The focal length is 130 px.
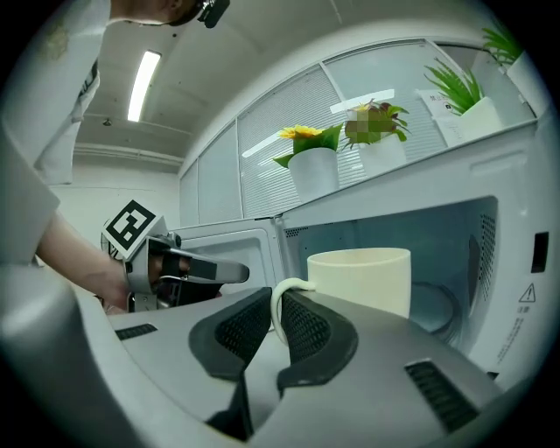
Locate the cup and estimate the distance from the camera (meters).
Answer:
(363, 278), 0.071 meters

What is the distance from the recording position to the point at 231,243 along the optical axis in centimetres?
23.9

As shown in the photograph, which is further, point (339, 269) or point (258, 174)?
point (258, 174)

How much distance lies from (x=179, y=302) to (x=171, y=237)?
0.090m

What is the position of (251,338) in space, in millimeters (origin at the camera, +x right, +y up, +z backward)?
(-20, -83, -75)

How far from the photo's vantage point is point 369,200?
0.103m

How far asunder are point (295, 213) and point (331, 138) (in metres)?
0.154

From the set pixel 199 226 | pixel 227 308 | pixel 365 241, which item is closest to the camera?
pixel 227 308

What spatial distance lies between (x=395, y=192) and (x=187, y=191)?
2859 millimetres

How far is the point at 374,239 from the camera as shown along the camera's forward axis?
0.330 meters

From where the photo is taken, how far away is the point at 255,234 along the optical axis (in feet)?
0.827

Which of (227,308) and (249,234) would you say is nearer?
(227,308)

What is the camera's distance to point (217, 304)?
0.073 meters

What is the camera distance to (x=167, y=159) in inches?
80.64

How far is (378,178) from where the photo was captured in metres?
0.091

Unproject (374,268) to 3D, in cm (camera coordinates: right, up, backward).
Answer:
(5.9, -2.9, -7.0)

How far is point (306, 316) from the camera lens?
6.9 cm

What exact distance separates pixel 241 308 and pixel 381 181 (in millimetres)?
139
